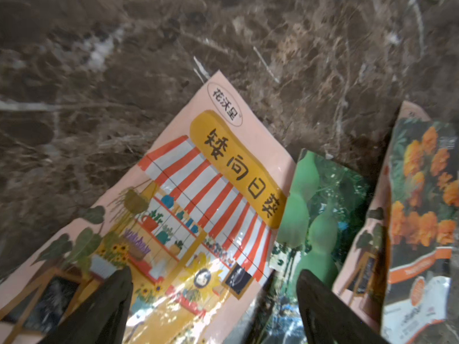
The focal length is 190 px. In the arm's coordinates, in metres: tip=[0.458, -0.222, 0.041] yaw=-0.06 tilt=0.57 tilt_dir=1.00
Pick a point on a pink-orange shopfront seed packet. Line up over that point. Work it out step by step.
Pink-orange shopfront seed packet: pixel (184, 222)
Spot straight below the gripper: (201, 263)
Error right in the picture: about -0.009 m
Error up in the picture: about 0.023 m
Picture right, in the arm's axes = (cos(yaw), sin(yaw)) = (cos(-0.06), sin(-0.06)) = (0.998, -0.060)
Picture up, in the arm's axes = (-sin(yaw), cos(yaw)) = (0.060, 0.998)
Move = error right * picture right + error up * picture up = -0.009 * (0.998, -0.060) + 0.023 * (0.060, 0.998) = (-0.008, 0.023) m
Goal = tip + move = (0.458, -0.222) + (-0.008, 0.023) = (0.450, -0.199) m
Length of the move = sqrt((-0.008)^2 + 0.023^2) = 0.024 m
Lined up to begin with (within 0.02 m)? 0.024 >= 0.02, so no
